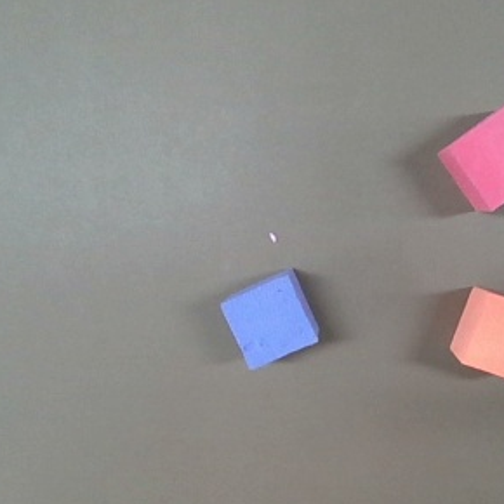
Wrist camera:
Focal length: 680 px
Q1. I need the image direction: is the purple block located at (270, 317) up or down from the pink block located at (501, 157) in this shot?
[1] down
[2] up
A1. [1]

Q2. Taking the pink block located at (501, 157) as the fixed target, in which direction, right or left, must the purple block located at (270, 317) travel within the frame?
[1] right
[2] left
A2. [1]

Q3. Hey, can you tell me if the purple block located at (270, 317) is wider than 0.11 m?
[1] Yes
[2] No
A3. [2]

